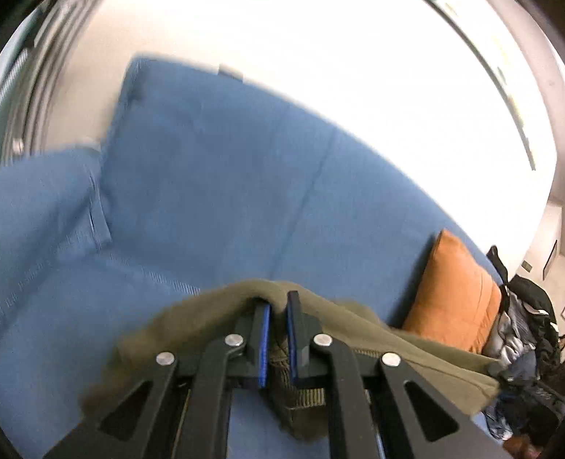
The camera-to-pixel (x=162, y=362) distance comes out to 6.0 cm.
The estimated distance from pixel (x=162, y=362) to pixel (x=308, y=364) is 5.1 cm.
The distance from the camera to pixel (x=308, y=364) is 6.7 cm.
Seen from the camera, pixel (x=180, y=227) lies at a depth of 38.9 cm.
